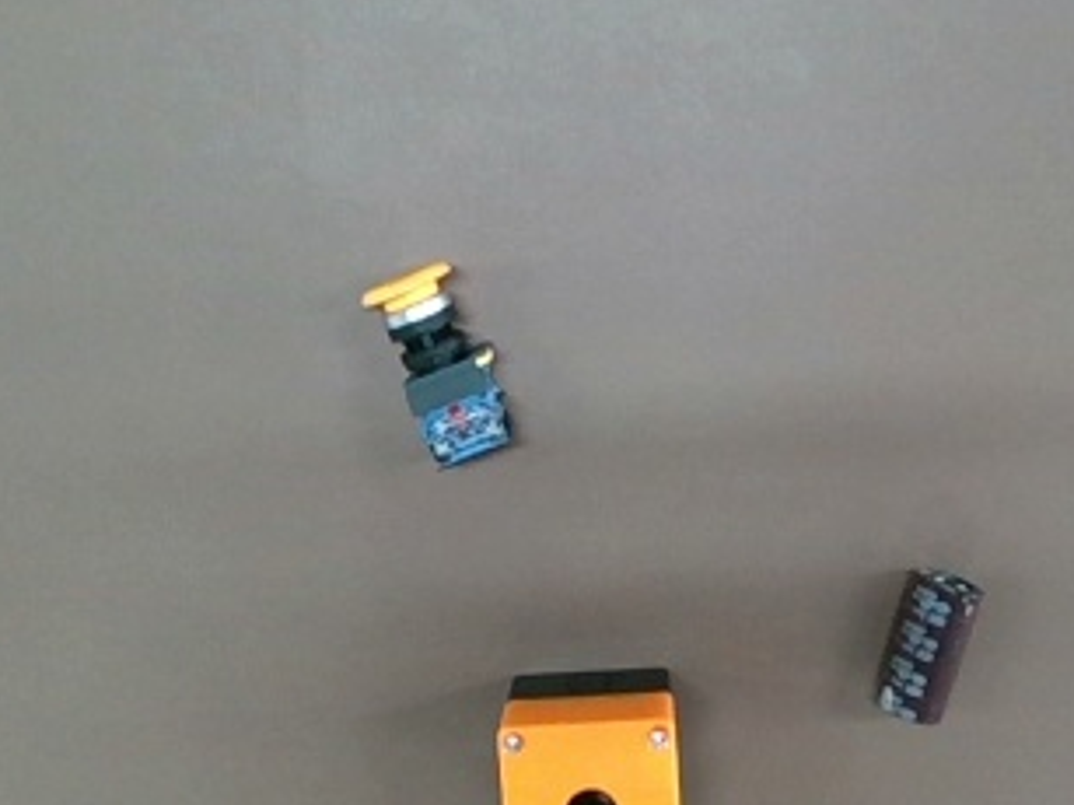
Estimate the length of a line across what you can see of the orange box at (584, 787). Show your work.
True span: about 7.2 cm
Edge pixels: (500, 792), (678, 782)
Apparent span = sqrt((678 - 500)^2 + (792 - 782)^2) = 178 px
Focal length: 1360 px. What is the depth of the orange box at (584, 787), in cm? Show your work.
Depth = focal length * true span / apparent span = 1360 * 7.2 / 178 = 55.0 cm
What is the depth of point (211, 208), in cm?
56.8
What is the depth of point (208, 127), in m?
0.56
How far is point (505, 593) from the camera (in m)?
0.60
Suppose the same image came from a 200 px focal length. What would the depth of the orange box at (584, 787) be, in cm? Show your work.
Depth = focal length * true span / apparent span = 200 * 7.2 / 178 = 8.1 cm
